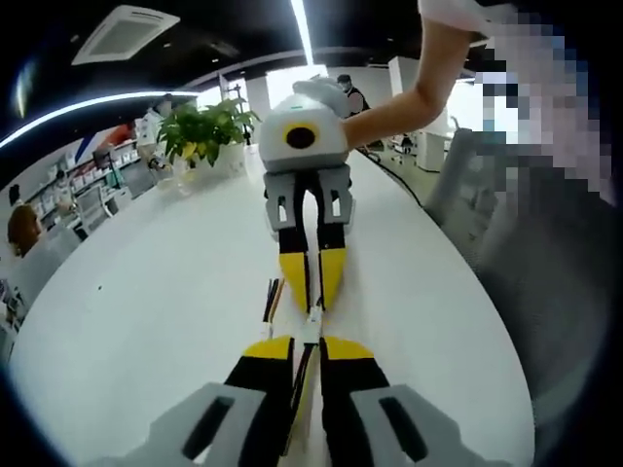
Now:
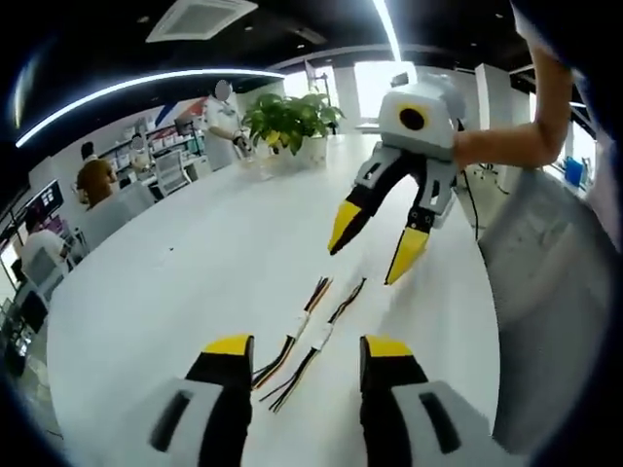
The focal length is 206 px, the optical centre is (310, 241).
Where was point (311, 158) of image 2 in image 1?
[230, 166]
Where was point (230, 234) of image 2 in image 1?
[158, 258]
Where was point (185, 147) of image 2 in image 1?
[104, 182]
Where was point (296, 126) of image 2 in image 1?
[212, 135]
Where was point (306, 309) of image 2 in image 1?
[265, 320]
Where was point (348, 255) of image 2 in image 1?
hidden
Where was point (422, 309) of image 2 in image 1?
[394, 284]
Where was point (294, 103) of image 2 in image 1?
[209, 111]
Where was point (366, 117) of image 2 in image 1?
hidden
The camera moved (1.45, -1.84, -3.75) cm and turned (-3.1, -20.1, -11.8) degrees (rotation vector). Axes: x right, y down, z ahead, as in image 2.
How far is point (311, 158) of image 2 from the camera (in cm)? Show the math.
Match in image 1: (230, 166)
Lens distortion: too large to triangulate
Estimated depth ≈ 72.0 cm
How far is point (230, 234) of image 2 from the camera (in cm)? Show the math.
Match in image 1: (158, 258)
Lens distortion: too large to triangulate
Estimated depth ≈ 41.0 cm
